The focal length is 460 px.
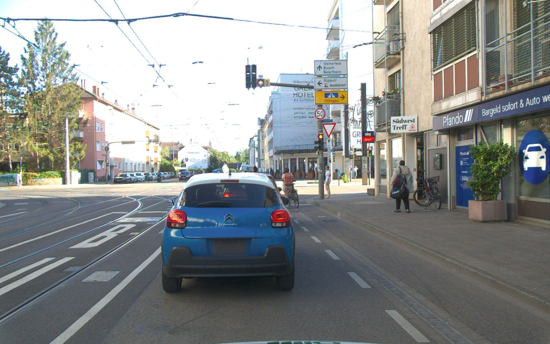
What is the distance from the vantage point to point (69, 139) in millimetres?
59023

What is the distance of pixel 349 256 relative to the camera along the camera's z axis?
8672mm

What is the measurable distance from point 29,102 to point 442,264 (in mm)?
57685

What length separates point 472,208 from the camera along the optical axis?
1186cm

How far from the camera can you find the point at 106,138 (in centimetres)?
7438

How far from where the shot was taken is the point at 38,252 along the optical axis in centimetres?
892

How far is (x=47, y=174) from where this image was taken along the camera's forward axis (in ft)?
190

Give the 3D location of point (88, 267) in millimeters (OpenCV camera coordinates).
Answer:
(-3098, 1524, 7511)

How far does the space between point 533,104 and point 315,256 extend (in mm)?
5769

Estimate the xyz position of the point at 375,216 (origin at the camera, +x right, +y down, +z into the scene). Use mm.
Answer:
(2900, 1351, 14035)

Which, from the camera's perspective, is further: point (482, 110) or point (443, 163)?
point (443, 163)

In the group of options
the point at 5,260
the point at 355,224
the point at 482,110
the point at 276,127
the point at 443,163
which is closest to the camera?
the point at 5,260

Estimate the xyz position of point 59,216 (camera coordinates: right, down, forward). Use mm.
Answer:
(-7563, 1562, 15902)

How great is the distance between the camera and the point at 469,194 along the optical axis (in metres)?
14.0

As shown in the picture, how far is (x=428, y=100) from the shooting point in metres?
16.7

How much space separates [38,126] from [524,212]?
57770mm

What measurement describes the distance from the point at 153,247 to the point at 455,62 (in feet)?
31.4

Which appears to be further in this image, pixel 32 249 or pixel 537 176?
pixel 537 176

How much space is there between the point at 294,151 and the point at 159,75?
49.7 meters

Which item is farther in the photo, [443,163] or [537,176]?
[443,163]

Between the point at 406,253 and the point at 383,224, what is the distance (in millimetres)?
3416

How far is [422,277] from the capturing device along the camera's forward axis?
6.74 m

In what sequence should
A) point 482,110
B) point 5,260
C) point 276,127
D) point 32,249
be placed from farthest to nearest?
point 276,127, point 482,110, point 32,249, point 5,260
